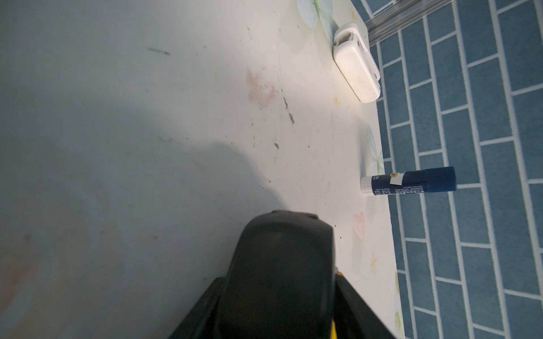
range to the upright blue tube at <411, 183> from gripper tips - 0.21 m
